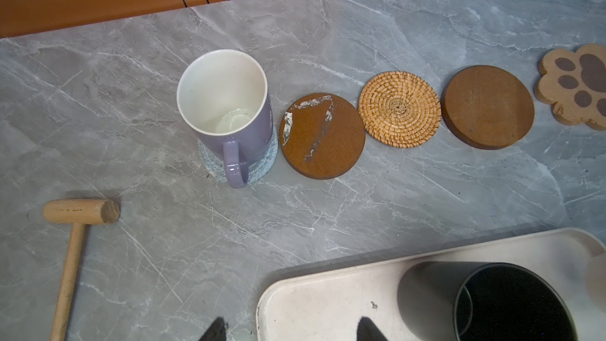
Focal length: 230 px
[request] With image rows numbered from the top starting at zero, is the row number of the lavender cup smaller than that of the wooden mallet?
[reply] yes
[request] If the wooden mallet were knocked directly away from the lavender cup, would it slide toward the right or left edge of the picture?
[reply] left
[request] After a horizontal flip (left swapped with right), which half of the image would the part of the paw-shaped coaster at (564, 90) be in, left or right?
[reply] left
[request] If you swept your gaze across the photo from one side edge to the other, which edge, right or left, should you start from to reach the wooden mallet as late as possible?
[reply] right
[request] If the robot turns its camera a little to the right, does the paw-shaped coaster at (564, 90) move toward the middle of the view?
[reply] yes
